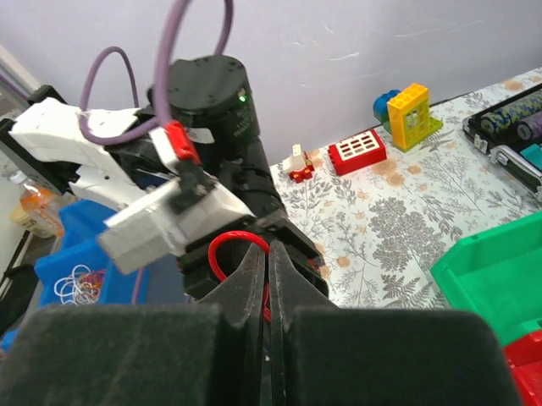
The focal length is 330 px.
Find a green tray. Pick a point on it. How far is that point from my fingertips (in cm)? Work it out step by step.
Where the fingertips would meet: at (268, 249), depth ≈ 14.9 cm
Green tray: at (488, 277), depth ≈ 44.3 cm
Ahead = object depth − fingertip depth = 44.3 − 14.9 = 29.4 cm
Right of the fingertips ≈ 29.3 cm
Down from the fingertips ≈ 7.6 cm
Distance = √(ahead² + right² + down²) = √(29.4² + 29.3² + 7.6²) = 42.2 cm
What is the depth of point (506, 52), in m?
0.666
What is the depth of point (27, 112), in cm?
37.8
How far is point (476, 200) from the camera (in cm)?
52.0
